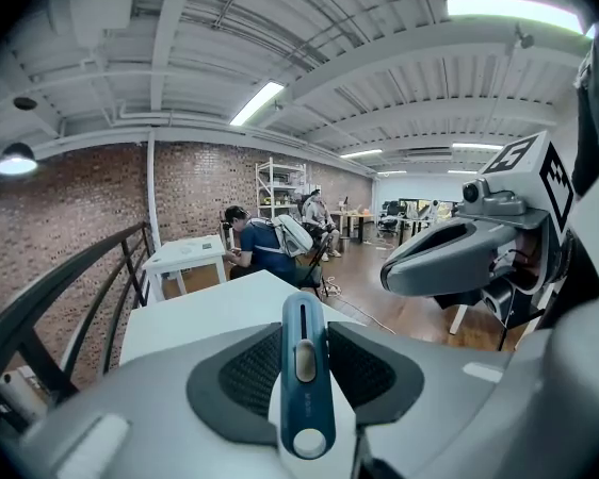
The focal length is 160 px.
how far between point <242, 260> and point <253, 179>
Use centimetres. ~270.2cm
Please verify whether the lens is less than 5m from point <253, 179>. yes
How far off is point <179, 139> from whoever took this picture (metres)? Depth: 2.227m.
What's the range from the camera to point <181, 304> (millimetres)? Around 492mm.
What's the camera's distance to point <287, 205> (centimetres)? Close to 357.7cm.
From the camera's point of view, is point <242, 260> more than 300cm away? no
